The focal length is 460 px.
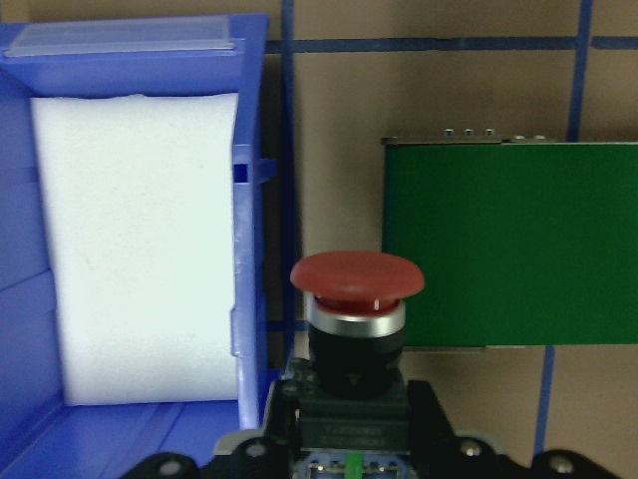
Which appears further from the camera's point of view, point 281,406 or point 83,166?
point 83,166

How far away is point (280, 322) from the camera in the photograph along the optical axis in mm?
417

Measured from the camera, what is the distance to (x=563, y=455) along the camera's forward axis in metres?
0.107

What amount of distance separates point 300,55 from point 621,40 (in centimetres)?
25.9

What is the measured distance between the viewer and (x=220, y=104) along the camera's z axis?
37.0 centimetres

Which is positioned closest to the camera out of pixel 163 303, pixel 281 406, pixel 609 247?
pixel 281 406

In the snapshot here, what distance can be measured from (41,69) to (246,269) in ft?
0.737

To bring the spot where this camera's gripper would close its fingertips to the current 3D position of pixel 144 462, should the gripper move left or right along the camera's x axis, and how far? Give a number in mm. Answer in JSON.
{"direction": "left", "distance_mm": 53}

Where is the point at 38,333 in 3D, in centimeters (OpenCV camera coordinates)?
(-23.5, 7.7, 38.3)

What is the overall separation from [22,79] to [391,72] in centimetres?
28.7

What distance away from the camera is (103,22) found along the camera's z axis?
1.137 ft

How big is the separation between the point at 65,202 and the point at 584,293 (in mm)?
417

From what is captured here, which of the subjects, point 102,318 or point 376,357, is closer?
point 376,357

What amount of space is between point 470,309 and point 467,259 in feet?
0.125

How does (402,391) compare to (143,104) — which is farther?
(143,104)

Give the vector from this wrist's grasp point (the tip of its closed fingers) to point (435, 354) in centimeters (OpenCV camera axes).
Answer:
(9.2, 4.6, 26.3)

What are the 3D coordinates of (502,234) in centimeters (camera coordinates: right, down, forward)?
(13.0, -0.5, 33.2)

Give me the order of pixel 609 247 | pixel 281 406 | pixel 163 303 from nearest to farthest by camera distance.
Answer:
pixel 281 406
pixel 609 247
pixel 163 303

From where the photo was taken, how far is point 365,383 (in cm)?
13.9

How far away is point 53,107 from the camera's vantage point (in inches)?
14.66

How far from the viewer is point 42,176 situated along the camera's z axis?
0.383m

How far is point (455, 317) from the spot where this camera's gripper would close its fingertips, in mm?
203

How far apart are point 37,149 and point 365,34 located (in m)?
0.283

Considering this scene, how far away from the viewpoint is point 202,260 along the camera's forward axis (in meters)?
0.396

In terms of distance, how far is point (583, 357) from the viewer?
0.423m

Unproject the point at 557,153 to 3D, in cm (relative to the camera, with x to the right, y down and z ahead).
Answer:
(16.4, -6.1, 32.1)

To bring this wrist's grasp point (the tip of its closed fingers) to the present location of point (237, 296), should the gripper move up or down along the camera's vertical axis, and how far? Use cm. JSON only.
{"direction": "up", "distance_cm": 2.4}
